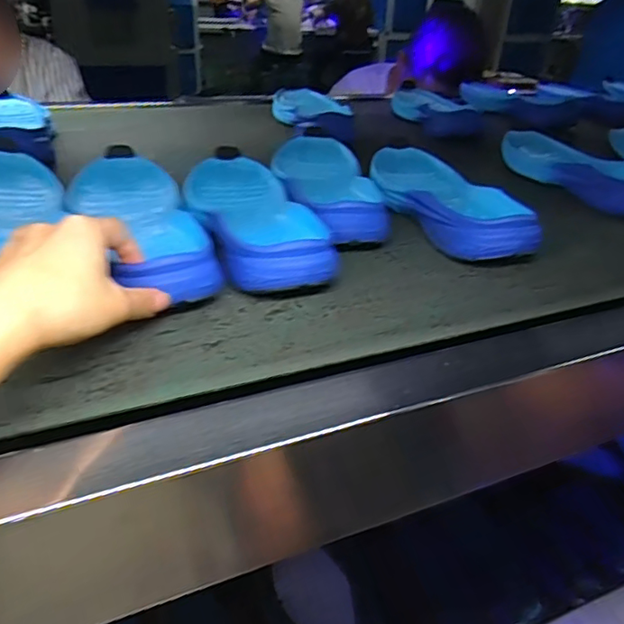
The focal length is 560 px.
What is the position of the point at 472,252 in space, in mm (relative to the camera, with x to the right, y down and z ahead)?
(130, -49, 456)

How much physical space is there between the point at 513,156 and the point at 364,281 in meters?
0.384

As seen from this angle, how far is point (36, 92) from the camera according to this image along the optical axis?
45.36 inches

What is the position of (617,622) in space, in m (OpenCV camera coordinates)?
(0.350, 0.357, 0.642)

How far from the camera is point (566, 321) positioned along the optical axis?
39.6 centimetres

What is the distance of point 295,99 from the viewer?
0.879 metres

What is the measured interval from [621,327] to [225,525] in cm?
40.3

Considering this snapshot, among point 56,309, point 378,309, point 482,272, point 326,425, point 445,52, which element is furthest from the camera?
point 445,52

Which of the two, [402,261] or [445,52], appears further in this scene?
[445,52]

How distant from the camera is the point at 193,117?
827 mm

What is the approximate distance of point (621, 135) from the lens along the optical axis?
81.3 centimetres

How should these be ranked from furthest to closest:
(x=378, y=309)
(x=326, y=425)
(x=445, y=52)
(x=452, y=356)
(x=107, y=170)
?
(x=445, y=52) > (x=107, y=170) > (x=378, y=309) > (x=452, y=356) > (x=326, y=425)

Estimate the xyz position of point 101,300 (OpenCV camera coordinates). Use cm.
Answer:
(-11.0, -0.6, 29.2)

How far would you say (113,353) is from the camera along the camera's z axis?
1.123 ft

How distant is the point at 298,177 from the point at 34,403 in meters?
0.345

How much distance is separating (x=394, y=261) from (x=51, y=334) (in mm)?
283

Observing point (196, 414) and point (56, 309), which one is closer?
point (56, 309)

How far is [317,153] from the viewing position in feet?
2.032

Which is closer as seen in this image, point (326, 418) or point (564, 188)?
point (326, 418)

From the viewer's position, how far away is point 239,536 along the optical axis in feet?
1.824

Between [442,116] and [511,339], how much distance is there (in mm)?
535

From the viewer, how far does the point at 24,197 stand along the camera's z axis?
47.3 cm

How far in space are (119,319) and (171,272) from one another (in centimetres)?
6.9
